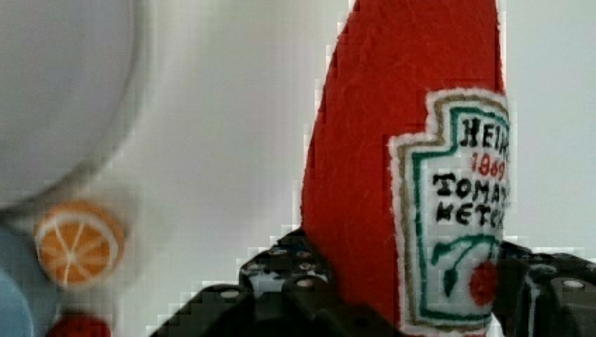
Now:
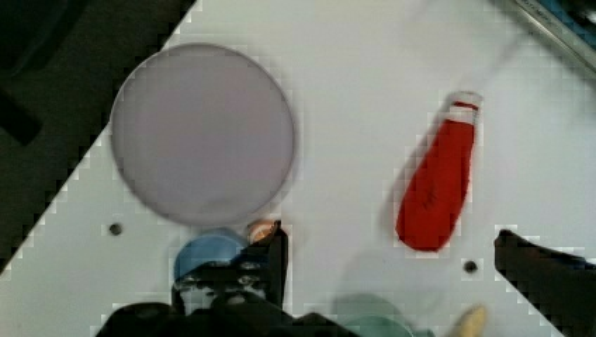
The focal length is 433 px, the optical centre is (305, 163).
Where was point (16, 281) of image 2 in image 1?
out of view
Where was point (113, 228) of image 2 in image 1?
out of view
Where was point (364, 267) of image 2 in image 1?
out of view
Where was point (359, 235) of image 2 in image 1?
out of view
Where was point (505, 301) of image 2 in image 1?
out of view
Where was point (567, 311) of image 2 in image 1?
on the gripper
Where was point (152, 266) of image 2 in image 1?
out of view
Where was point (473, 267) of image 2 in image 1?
out of view
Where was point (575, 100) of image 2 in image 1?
out of view
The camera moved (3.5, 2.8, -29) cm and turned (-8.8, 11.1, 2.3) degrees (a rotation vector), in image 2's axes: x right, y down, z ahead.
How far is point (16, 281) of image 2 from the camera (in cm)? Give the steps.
In image 1: out of view, so can't triangulate
Depth by eye ≈ 51.6 cm
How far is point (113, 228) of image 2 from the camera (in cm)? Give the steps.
In image 1: out of view, so can't triangulate
Depth by eye ≈ 52.3 cm
